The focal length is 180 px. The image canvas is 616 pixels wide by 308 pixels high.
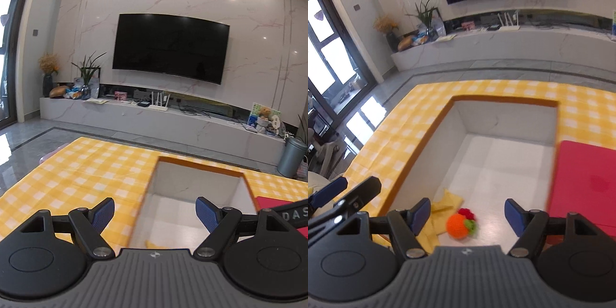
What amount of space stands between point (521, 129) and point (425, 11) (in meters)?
1.987

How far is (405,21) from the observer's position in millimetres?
1745

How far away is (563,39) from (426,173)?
1563 mm

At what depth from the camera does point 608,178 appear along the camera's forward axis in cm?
15.7

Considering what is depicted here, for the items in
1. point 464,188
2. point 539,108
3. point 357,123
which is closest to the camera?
point 539,108

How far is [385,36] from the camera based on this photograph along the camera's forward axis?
6.018 feet

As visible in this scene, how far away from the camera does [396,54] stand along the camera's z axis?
1997mm

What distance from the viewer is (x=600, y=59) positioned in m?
1.017

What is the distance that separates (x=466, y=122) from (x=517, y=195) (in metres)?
0.201

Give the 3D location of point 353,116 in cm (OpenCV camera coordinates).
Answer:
(-139.1, -48.6, 192.6)

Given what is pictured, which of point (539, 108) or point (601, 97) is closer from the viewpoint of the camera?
point (539, 108)

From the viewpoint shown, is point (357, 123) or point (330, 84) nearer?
point (357, 123)

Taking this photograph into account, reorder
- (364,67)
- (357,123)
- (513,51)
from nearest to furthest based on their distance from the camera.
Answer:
(513,51) → (357,123) → (364,67)

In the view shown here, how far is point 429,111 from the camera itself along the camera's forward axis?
0.557 m

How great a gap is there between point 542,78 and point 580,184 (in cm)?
127.8

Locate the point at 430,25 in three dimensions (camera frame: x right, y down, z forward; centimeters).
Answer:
(-37.2, -145.9, 161.9)

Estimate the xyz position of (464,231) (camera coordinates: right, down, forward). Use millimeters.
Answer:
(3, 125, 266)

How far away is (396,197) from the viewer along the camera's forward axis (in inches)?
10.43

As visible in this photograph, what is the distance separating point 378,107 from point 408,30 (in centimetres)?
113.5

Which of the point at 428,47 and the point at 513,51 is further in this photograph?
the point at 428,47

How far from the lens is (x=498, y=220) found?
0.288m

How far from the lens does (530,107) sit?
294 millimetres

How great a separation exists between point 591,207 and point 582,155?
0.070 metres
